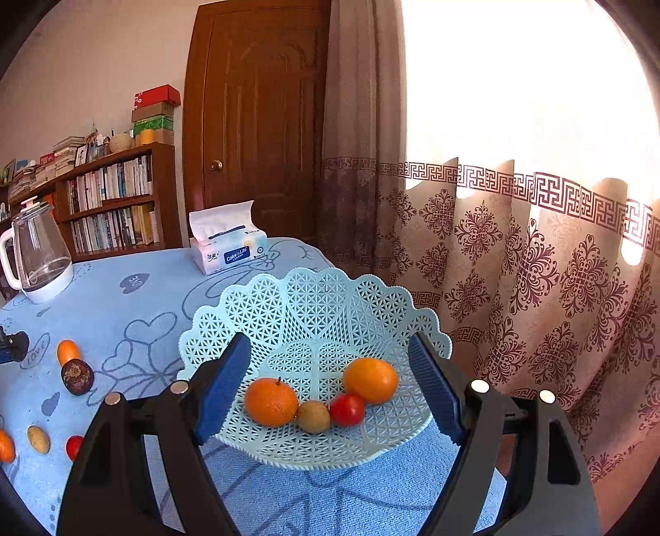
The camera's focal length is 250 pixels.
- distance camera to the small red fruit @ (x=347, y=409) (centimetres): 15.8
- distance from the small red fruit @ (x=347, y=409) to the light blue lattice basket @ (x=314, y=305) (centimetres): 13.7
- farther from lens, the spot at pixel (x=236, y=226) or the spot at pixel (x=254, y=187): spot at pixel (x=254, y=187)
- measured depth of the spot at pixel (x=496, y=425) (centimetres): 5.0
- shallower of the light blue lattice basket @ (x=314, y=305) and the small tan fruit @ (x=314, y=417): small tan fruit
